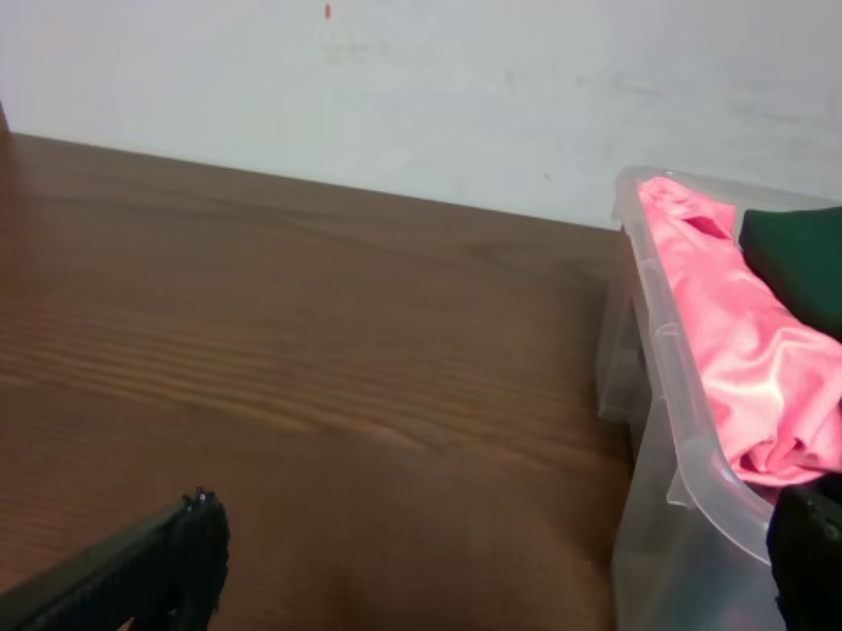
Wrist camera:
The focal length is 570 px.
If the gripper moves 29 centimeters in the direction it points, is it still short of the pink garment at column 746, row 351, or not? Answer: no
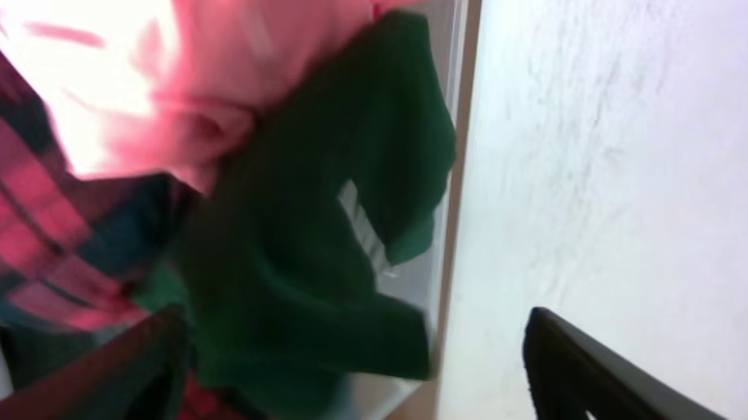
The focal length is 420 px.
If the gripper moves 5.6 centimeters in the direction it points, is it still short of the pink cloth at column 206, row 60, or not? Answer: yes
